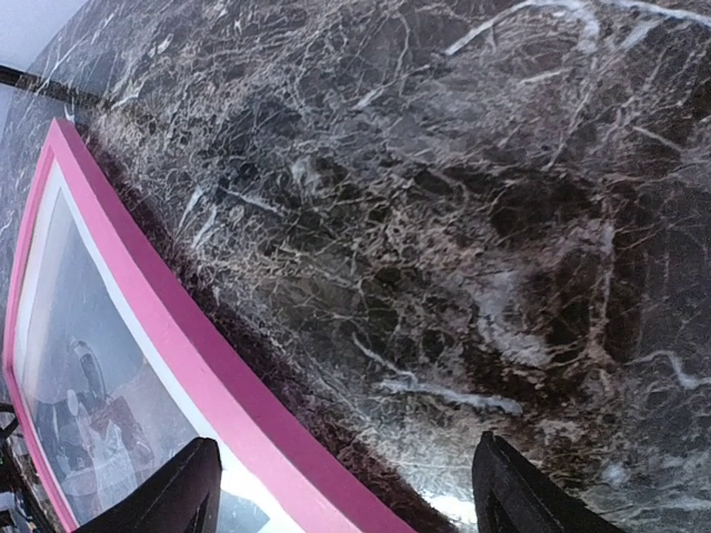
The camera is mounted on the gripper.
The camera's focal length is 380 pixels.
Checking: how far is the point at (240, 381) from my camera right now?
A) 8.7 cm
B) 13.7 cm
B
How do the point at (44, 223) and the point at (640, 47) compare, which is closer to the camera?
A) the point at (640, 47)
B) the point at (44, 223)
A
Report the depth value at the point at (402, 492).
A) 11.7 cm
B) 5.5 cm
A
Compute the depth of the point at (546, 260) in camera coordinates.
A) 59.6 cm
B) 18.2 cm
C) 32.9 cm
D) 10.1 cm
D
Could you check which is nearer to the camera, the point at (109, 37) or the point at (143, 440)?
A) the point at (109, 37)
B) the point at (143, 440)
B
